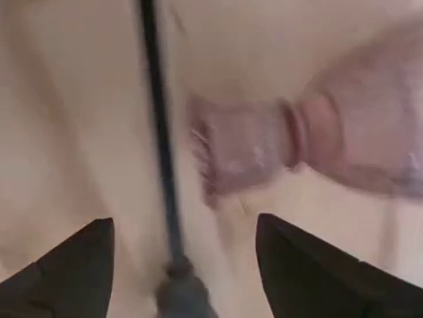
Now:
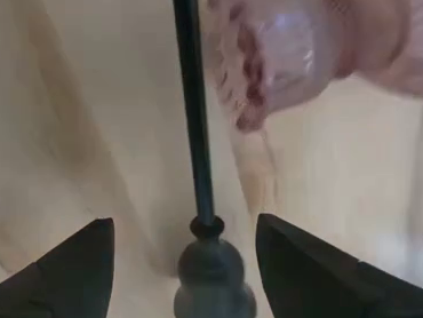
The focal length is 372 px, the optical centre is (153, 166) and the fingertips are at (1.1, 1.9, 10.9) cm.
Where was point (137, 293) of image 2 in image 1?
[126, 314]
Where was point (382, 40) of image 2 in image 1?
[323, 144]
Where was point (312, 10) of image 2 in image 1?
[260, 118]
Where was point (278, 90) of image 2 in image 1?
[233, 175]
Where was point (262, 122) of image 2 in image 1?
[225, 192]
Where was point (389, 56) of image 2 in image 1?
[329, 156]
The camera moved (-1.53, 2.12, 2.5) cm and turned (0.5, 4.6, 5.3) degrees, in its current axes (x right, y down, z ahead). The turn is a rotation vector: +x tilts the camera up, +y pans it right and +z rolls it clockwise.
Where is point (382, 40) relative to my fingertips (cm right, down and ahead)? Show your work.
In image 1: (323, 144)
Lens distortion: small
With the camera's turn undone = (323, 144) rotated by (-0.5, -4.6, -5.3) degrees = (286, 134)
Disparity in x = 286 - 382 = -96 px
Pixels from centre = 286 - 153 = 133 px
Depth = (focal length * move right - pixels from centre * move ahead) / disparity = (372 * (-1.53) - 133 * 2.5) / (-96) = (-569.16 - 332.5) / (-96) = -901.66 / (-96) = 9.4 cm
Right of the camera = (x - centre x) * depth / focal length = (382 - 153) * 9.4 / 372 = 5.8 cm
Down from the camera = (y - centre y) * depth / focal length = (40 - 166) * 9.4 / 372 = -3.2 cm
Offset = (right, down, depth) - fingertips = (5.8, -3.2, 9.4) - (1.1, 1.9, 10.9) = (4.7, -5.1, -1.5) cm
Between the fingers? no
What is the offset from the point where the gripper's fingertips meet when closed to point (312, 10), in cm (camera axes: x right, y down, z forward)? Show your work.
In image 1: (260, 118)
Lens distortion: small
With the camera's turn undone = (260, 118) rotated by (-0.5, -4.6, -5.3) degrees = (224, 114)
Disparity in y = 114 - 10 = 104 px
Pixels from centre = 114 - 166 = -52 px
Depth = (focal length * move down - pixels from centre * move ahead) / disparity = (372 * 2.12 - (-52) * 2.5) / 104 = (788.64 - (-130)) / 104 = 918.64 / 104 = 8.8 cm
Right of the camera = (x - centre x) * depth / focal length = (312 - 153) * 8.8 / 372 = 3.8 cm
Down from the camera = (y - centre y) * depth / focal length = (10 - 166) * 8.8 / 372 = -3.7 cm
Offset = (right, down, depth) - fingertips = (3.8, -3.7, 8.8) - (1.1, 1.9, 10.9) = (2.7, -5.6, -2.1) cm
Between the fingers? no
